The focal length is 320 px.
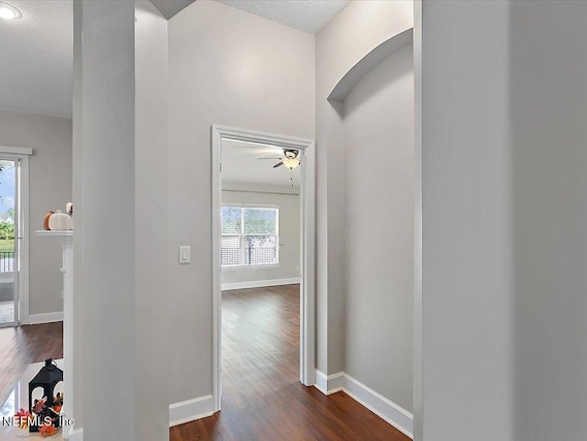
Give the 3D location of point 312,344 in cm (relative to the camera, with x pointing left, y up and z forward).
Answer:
(-15, -104, 269)

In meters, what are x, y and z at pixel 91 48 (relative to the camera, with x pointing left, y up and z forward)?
(0.82, 0.70, 1.29)

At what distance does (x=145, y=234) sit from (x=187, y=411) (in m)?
1.38

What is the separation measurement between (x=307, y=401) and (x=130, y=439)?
4.71 ft

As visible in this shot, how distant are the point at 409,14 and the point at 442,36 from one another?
6.58ft

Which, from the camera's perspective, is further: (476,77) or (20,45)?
(20,45)

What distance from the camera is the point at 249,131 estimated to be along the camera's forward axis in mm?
2448

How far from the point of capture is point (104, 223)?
1.31 m

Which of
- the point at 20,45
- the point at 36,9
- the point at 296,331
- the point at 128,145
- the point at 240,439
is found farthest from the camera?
the point at 296,331

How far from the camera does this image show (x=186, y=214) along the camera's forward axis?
221 cm

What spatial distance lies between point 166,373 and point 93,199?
3.10 ft

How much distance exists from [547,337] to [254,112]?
2.49 meters

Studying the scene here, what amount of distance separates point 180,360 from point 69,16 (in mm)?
2716

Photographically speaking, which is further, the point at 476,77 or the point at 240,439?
the point at 240,439

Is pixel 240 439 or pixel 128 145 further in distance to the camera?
pixel 240 439

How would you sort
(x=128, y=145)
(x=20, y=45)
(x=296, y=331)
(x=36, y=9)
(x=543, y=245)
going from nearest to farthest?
(x=543, y=245) → (x=128, y=145) → (x=36, y=9) → (x=20, y=45) → (x=296, y=331)

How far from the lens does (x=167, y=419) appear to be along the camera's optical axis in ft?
5.39

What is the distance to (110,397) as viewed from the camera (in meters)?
1.29

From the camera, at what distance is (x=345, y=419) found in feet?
7.28

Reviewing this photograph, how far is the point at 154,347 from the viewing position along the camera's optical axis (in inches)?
61.0

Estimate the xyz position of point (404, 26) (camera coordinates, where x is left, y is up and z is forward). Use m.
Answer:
(-0.67, 1.17, 1.93)

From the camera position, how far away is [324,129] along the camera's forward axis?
263cm

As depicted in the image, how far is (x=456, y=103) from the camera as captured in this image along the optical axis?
27cm
